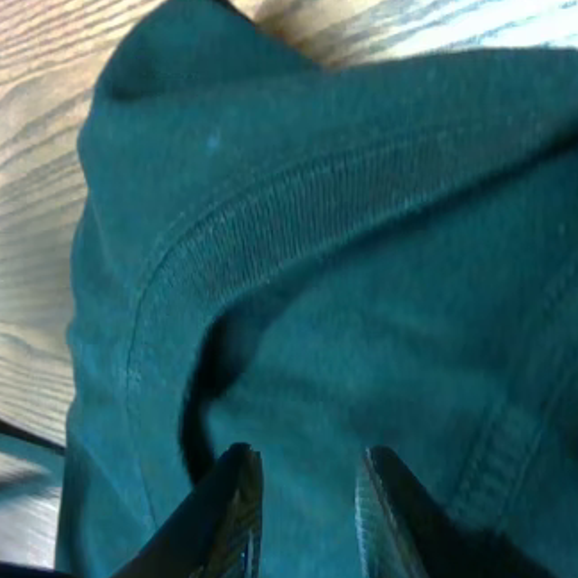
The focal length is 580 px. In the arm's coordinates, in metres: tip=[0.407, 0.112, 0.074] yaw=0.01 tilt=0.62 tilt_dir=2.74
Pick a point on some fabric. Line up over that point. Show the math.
Fabric: at (461, 257)
Where the gripper would land: (450, 356)
Gap right in the picture ≈ 0.001 m
Gap up in the picture ≈ 0.026 m
Picture right, in the arm's axes = (cos(yaw), sin(yaw)) = (cos(0.01), sin(0.01)) = (1.000, 0.010)
Picture up, in the arm's axes = (-sin(yaw), cos(yaw)) = (-0.010, 1.000)
Move = gap right × picture right + gap up × picture up = 0.001 × (1.000, 0.010) + 0.026 × (-0.010, 1.000) = (0.001, 0.026) m
Goal = tip + move = (0.407, 0.112) + (0.001, 0.026) = (0.408, 0.138) m
Length of the move = √(0.001² + 0.026²) = 0.026 m
Lined up before moving (within 0.02 m)? 0.026 ≥ 0.02, so no
